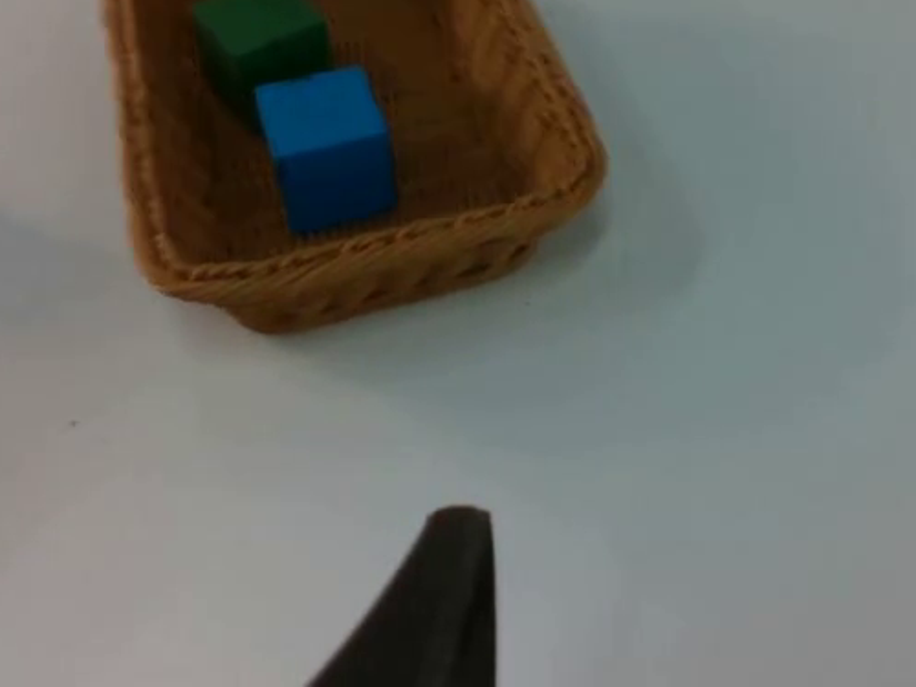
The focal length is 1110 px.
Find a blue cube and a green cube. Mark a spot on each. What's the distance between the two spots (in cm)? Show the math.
Blue cube: at (327, 129), depth ≈ 49.4 cm
Green cube: at (261, 32), depth ≈ 53.6 cm
Offset in the image plane ≈ 6.5 cm
Depth offset = 53.6 - 49.4 = 4.2 cm
Distance = √(offset in the image plane² + depth offset²) = √(6.5² + 4.2²) = 7.7 cm
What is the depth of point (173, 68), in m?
0.563
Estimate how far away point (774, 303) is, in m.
0.506
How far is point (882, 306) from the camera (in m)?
0.503
